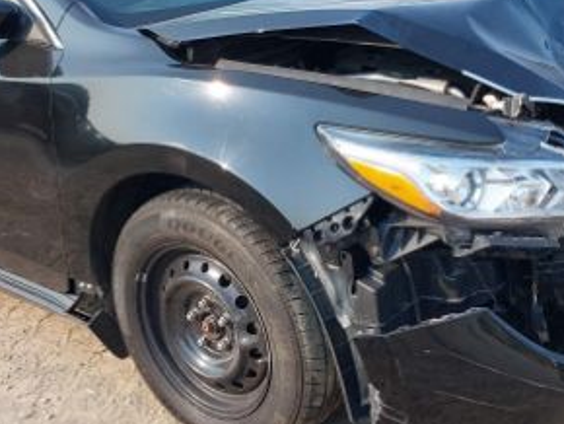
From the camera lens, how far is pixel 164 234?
314cm

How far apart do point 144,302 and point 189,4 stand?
3.15 ft

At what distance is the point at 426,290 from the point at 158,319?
3.20 feet

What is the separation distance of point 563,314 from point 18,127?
5.70 ft

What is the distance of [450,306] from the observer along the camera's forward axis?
2717 mm

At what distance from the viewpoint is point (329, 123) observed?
9.23 feet

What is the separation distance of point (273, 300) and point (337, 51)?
0.75 meters

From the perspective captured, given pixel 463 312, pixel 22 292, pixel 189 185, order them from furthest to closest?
pixel 22 292 > pixel 189 185 > pixel 463 312

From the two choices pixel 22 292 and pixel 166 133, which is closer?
pixel 166 133

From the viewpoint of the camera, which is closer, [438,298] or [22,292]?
[438,298]

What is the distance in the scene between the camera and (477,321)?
103 inches

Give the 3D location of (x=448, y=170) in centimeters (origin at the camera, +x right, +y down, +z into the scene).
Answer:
(39, -10, 268)

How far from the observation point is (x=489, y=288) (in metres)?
2.73

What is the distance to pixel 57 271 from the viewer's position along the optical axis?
3.60m

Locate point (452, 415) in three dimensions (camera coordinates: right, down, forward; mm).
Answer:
(407, 486, 2728)

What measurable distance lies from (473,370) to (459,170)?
0.47 metres

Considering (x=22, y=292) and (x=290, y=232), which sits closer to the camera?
(x=290, y=232)

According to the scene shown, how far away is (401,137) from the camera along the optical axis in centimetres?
274

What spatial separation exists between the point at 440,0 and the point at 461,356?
102cm

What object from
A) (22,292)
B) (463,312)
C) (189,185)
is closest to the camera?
(463,312)

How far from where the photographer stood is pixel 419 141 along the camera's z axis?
2721mm

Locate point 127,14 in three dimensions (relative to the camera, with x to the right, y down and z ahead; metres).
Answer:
(-0.48, -0.61, 3.44)

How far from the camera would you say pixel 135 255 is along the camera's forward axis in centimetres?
326
